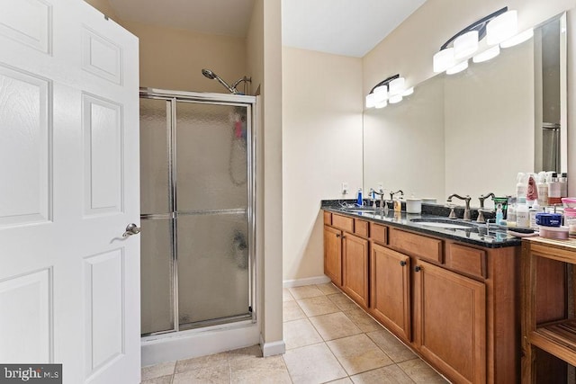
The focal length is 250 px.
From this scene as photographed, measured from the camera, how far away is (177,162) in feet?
5.59

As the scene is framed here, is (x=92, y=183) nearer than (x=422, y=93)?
Yes

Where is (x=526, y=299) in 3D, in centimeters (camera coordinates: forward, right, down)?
(114, 109, 50)

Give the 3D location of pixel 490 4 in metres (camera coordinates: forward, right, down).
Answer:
(1.72, 1.40, -1.30)

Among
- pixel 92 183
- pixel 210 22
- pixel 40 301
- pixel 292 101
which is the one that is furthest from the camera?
pixel 292 101

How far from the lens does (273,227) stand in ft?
5.66

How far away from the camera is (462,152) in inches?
78.2

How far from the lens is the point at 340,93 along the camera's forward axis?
307 cm

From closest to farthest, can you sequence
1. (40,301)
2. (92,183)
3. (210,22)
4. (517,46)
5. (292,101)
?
1. (40,301)
2. (92,183)
3. (517,46)
4. (210,22)
5. (292,101)

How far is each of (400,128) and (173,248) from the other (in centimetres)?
248

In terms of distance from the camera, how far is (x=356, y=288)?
2.29 m

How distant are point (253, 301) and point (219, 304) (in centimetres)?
25

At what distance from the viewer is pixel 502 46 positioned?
5.49 ft

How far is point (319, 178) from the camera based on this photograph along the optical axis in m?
2.98

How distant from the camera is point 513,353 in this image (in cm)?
117

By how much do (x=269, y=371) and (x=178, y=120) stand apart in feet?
5.67

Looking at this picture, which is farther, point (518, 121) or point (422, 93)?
point (422, 93)

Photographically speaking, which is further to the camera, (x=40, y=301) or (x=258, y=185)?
(x=258, y=185)

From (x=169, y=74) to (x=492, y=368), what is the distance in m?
3.09

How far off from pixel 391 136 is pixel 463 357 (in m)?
2.12

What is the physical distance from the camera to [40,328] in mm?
1016

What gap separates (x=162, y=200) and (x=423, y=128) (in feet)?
7.77

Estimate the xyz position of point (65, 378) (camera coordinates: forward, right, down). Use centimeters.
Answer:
(109, -98, 82)
